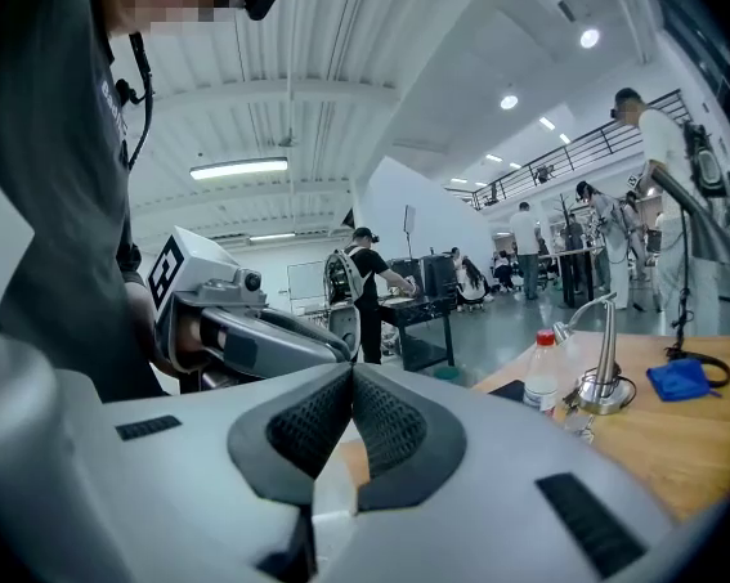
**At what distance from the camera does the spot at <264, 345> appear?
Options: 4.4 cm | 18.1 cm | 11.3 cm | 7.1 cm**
11.3 cm

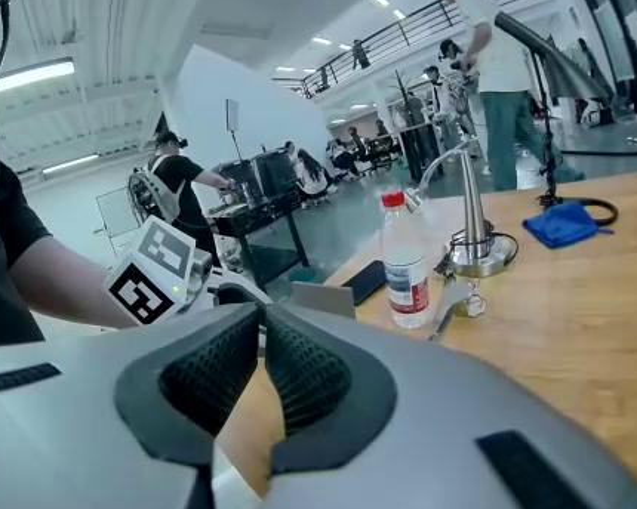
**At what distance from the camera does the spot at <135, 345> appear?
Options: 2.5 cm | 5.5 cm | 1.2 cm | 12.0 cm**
5.5 cm

